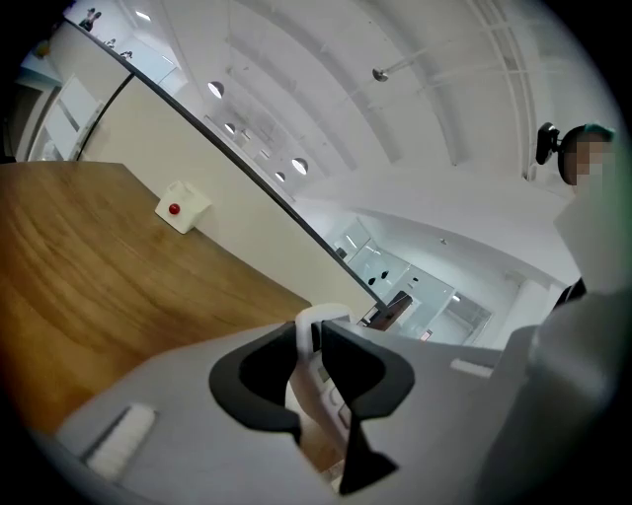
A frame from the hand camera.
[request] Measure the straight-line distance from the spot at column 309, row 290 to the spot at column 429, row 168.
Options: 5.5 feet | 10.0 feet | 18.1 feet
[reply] 10.0 feet
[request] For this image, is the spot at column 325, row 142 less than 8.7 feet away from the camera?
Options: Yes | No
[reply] No
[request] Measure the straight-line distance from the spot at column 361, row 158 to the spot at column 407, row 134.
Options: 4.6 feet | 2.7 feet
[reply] 4.6 feet
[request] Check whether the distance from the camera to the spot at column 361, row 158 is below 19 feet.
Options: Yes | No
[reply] Yes
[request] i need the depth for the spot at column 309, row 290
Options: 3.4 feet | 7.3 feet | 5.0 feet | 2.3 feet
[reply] 2.3 feet
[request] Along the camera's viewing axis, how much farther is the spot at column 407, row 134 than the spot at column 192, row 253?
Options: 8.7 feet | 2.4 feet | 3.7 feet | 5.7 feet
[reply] 5.7 feet
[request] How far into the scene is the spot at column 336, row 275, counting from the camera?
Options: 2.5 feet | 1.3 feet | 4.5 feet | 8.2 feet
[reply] 2.5 feet
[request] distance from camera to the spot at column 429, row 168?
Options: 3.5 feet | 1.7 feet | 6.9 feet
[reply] 6.9 feet
